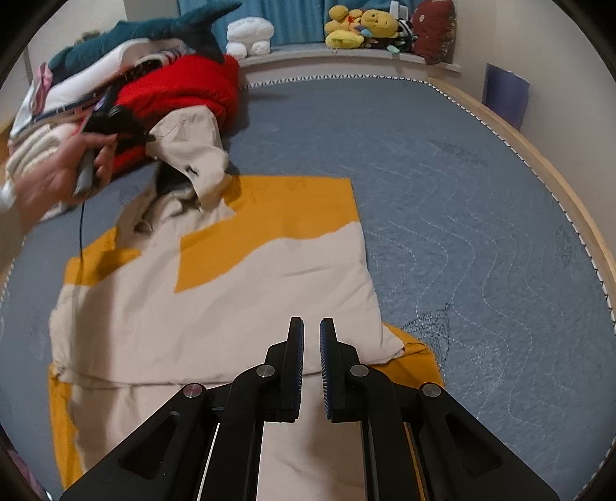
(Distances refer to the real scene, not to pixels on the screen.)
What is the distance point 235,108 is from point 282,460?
70.2cm

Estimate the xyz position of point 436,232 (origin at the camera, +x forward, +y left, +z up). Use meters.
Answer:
(0.310, -0.185, 0.041)

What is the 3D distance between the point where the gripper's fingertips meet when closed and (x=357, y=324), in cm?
9.7

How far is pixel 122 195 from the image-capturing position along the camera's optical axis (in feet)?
1.564

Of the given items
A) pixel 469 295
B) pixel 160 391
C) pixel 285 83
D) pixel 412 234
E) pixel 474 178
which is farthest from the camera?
pixel 285 83

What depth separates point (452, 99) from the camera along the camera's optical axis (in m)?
0.645

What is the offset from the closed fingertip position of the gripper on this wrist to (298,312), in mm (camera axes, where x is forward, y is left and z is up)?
(113, 12, -17)

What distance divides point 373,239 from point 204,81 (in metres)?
0.548

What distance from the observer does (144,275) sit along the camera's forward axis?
11.43 inches

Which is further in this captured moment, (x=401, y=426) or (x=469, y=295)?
(x=469, y=295)

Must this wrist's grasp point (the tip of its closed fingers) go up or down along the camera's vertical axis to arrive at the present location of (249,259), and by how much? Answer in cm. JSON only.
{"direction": "up", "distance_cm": 3.8}

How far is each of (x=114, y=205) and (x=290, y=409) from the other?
67.3cm

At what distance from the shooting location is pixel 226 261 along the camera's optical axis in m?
0.278

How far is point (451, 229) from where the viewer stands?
0.312 m

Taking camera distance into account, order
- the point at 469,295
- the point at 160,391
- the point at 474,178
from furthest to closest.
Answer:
the point at 474,178
the point at 469,295
the point at 160,391

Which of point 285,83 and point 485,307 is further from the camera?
point 285,83

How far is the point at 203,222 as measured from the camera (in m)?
0.330

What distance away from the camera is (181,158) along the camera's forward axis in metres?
0.348

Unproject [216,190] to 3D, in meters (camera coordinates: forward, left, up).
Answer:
(0.327, 0.139, 0.106)

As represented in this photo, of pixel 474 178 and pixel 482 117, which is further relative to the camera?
pixel 482 117

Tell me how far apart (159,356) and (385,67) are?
3.964 feet

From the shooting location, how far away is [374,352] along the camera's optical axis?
0.648 feet

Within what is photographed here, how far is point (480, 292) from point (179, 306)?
1.276 feet

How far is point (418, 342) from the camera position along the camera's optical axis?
207mm

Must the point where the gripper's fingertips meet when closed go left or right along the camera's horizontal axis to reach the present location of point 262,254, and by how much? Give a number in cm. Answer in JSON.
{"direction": "left", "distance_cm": 5.5}

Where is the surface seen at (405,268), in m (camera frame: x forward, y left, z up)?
(0.283, -0.122, -0.010)
